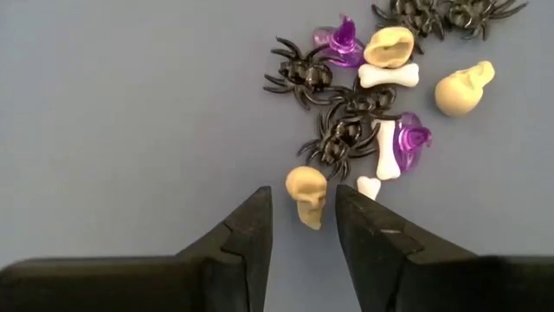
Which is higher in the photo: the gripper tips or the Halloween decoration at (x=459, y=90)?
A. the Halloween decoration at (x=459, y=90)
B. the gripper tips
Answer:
A
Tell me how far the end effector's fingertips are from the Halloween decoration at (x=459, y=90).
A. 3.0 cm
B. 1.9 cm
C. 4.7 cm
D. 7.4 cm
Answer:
D
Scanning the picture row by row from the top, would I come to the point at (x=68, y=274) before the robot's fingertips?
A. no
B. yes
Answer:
A
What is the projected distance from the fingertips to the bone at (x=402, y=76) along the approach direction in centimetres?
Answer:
2.2 cm
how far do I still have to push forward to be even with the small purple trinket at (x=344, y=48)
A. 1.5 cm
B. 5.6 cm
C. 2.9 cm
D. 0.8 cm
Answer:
C
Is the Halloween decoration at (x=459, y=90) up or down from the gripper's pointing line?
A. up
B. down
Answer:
A
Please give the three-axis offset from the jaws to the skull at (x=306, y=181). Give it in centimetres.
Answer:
Right 0.1 cm / up 1.0 cm / forward 0.1 cm
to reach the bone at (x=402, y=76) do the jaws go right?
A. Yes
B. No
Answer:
A
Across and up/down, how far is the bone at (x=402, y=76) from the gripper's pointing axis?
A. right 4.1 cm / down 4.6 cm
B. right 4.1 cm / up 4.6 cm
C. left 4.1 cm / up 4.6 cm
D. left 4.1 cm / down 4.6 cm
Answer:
B
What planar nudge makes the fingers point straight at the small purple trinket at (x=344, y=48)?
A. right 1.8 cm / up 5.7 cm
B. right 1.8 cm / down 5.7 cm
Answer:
A
